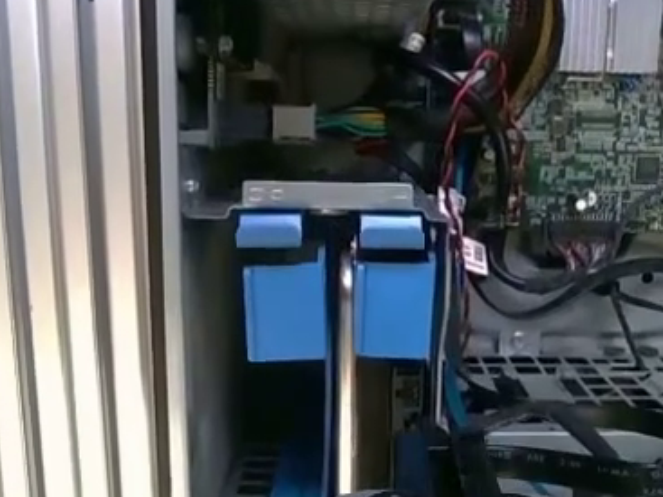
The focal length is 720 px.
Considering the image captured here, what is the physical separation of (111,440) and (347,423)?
0.645 ft

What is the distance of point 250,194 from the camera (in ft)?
0.611

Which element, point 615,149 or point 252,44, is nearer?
point 252,44

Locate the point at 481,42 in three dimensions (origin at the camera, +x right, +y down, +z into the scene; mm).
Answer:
(60, -82, 281)

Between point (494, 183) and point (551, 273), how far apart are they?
0.052 metres

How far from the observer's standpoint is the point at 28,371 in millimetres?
354

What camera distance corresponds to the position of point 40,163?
339 mm

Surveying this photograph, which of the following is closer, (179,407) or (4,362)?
(179,407)

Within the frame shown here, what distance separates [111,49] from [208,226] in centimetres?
17.7

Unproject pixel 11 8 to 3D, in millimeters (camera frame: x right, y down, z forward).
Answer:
(-143, -108, 328)

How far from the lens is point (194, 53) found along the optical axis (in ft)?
0.632

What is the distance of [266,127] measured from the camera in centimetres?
20.2

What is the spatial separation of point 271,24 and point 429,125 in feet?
0.232

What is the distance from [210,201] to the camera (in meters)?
0.193

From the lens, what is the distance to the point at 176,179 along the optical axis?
17.5 cm

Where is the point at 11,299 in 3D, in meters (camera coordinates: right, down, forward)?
(-0.151, 0.024, 0.349)

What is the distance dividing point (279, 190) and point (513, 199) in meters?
0.161

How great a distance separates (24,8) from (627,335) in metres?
0.313

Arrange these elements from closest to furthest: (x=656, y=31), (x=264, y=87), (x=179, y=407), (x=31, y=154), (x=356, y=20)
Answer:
(x=179, y=407) < (x=264, y=87) < (x=356, y=20) < (x=656, y=31) < (x=31, y=154)

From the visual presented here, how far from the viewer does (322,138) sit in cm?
25.1

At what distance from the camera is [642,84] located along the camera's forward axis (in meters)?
0.311

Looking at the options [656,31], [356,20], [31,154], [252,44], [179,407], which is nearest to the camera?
[179,407]

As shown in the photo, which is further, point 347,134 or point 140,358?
point 140,358
